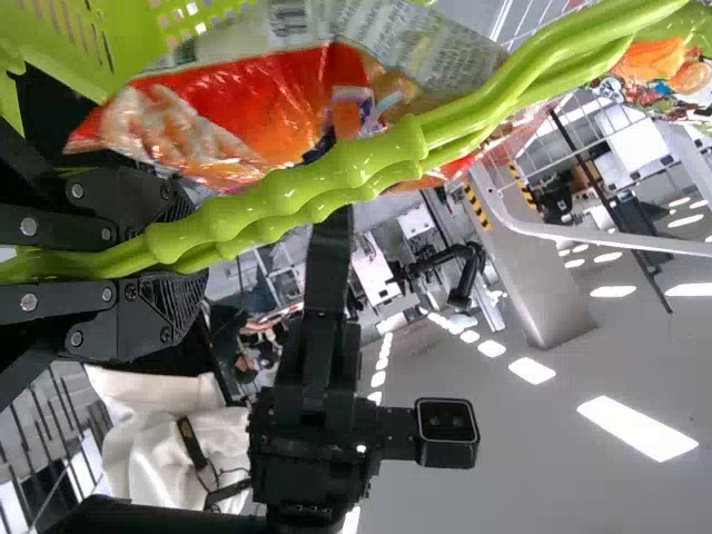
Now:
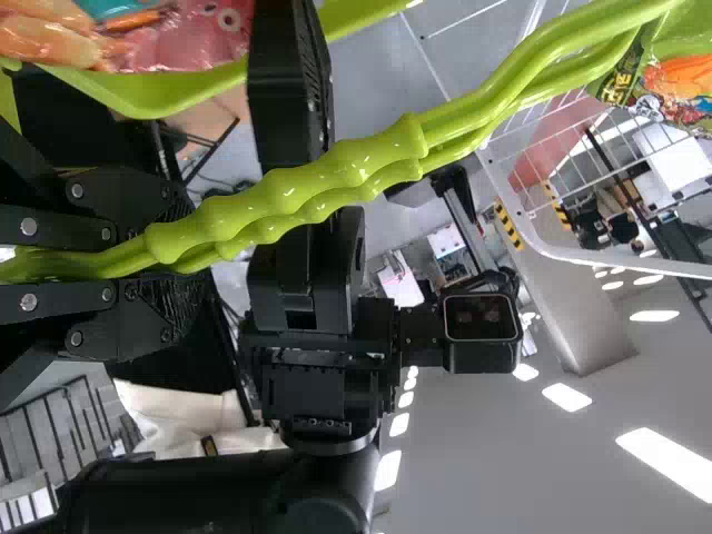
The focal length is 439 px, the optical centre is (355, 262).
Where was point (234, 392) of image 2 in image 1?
[211, 374]
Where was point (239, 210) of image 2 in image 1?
moved
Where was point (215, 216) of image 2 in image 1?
moved
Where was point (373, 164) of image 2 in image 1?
moved
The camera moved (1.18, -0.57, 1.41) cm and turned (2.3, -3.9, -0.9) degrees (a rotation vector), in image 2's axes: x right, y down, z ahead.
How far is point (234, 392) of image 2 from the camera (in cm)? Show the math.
In image 1: (211, 374)
Lens distortion: small
With the camera's turn undone = (211, 374) rotated by (-2.3, 3.9, 0.9) degrees = (240, 389)
Shift in x = 240 - 234 = 6 px, too small to triangulate
Estimated depth ~ 117.1 cm
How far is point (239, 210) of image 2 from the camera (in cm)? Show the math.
In image 1: it moved, so can't triangulate
Estimated depth ~ 12.7 cm
